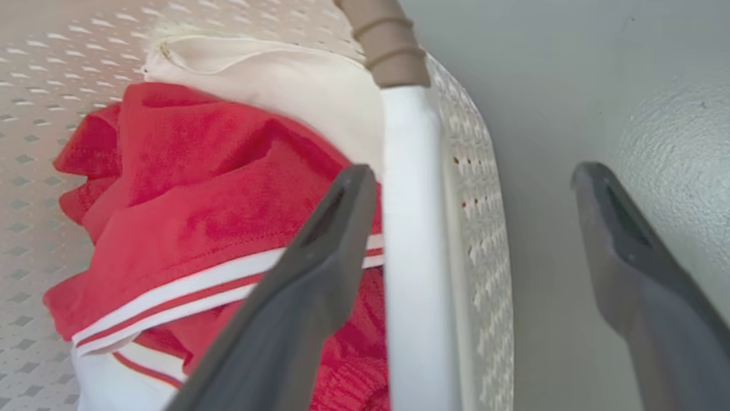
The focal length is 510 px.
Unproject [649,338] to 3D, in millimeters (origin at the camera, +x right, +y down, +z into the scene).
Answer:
(41, 20, 71)

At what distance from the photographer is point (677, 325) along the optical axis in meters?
0.068

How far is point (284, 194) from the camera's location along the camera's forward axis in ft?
0.635

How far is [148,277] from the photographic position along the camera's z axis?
0.666ft

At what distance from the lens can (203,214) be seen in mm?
194

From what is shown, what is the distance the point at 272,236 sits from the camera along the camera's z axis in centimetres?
18.9

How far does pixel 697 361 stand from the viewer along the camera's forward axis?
2.50 inches

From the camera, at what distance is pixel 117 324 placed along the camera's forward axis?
212 mm

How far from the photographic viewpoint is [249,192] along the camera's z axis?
0.193 m

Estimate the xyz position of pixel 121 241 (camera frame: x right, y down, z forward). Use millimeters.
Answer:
(-88, 12, 207)

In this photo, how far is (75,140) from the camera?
0.887ft
